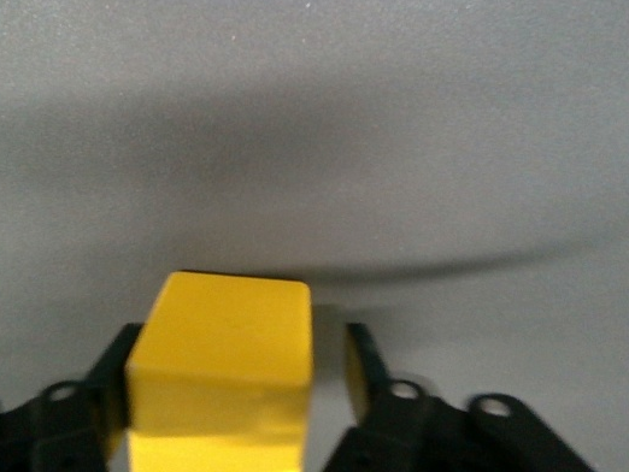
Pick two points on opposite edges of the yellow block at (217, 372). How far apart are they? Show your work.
Real span: about 4.7 cm
Opposite edges: (125, 372), (311, 372)
Apparent span = 311 - 125 = 186 px
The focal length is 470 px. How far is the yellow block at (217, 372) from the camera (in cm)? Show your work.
Depth = focal length * real span / apparent span = 470 * 4.7 / 186 = 11.9 cm
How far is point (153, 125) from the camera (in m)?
0.147
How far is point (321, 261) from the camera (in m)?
0.159
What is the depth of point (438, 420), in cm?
10.6
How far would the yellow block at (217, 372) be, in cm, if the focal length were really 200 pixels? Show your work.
Depth = focal length * real span / apparent span = 200 * 4.7 / 186 = 5.1 cm
